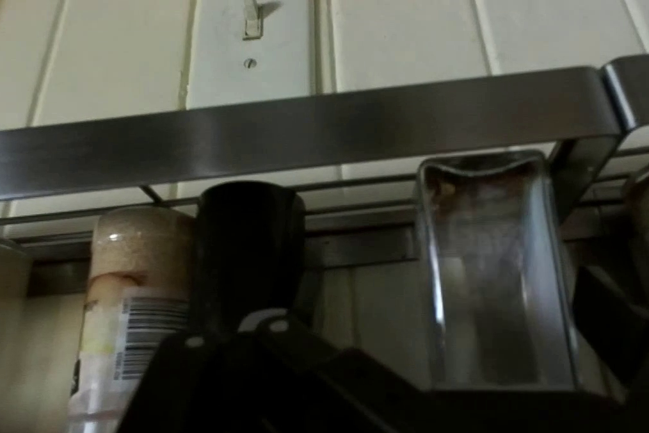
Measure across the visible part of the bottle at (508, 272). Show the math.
Actual size ≈ 4.0 cm
Edge pixels: (428, 280), (560, 267)
Apparent size = √((560 - 428)² + (280 - 267)²) = 133 px
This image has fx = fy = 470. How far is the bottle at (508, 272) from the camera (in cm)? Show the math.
Depth = focal length · actual size / apparent size = 470 · 4.0 / 133 = 14.1 cm
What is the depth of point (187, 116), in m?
0.146
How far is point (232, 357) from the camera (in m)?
0.112
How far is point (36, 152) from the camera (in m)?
0.145
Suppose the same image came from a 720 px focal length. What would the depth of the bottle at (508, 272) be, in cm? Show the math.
Depth = focal length · actual size / apparent size = 720 · 4.0 / 133 = 21.7 cm
